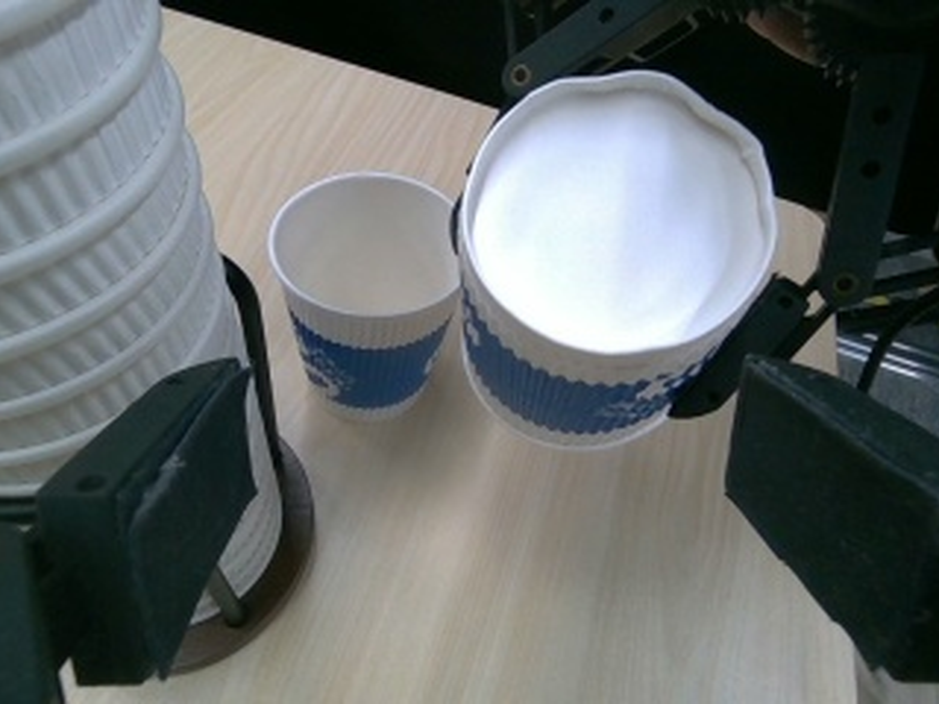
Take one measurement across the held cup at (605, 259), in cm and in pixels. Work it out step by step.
True size ≈ 5.7 cm
Endpoints: (474, 165), (719, 341)
Apparent size = √((719 − 474)² + (341 − 165)²) = 302 px
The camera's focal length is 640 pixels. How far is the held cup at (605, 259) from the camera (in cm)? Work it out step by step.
Distance = focal length × true size / apparent size = 640 × 5.7 / 302 = 12.1 cm
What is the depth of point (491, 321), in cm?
12.7
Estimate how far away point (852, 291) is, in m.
0.138
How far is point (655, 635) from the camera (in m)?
0.256
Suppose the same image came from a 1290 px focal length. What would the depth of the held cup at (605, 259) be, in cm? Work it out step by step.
Distance = focal length × true size / apparent size = 1290 × 5.7 / 302 = 24.3 cm
